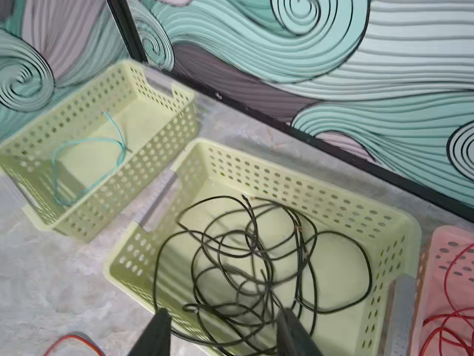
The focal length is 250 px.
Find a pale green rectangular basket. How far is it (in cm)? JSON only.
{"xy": [154, 119], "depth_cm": 53.0}
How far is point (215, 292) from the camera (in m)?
0.33
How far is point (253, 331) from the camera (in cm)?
29.5
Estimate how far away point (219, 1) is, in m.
0.42
